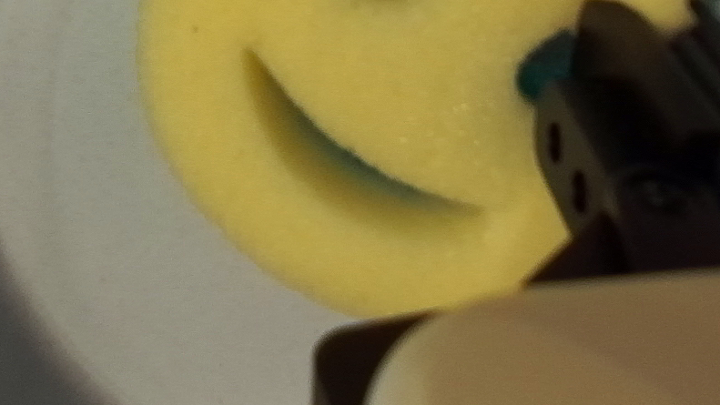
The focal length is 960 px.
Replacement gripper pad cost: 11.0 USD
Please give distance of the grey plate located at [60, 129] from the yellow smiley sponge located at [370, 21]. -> Around 9.4 cm.
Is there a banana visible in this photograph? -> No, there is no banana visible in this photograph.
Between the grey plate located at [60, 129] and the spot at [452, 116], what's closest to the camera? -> The spot at [452, 116].
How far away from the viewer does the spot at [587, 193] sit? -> Around 13.4 cm.
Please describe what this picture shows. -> The picture shows a round yellow sponge-like object with a smile-shaped cutout lying on a pale, rounded surface, with parts of a dark and beige gripper at the right and bottom.
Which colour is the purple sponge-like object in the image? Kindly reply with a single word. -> Yellow.
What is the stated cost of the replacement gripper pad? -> The stated cost of the replacement gripper pad is 11.0 USD.
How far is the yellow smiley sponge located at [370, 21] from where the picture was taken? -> Around 15.5 cm.
